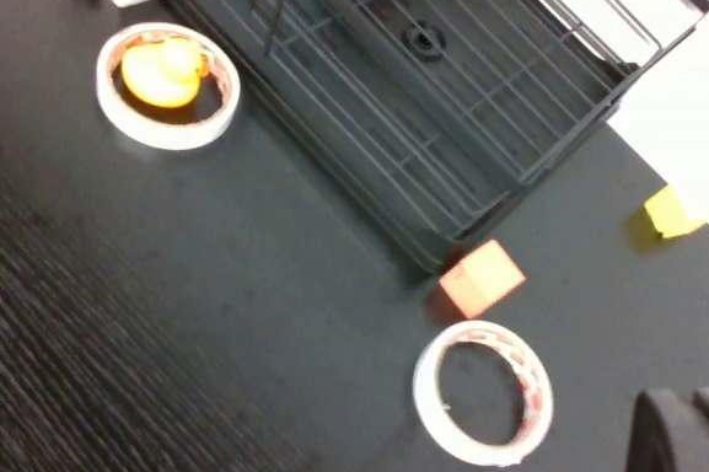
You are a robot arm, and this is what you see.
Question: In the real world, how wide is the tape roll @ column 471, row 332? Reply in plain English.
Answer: About 4 inches, judging by the image.

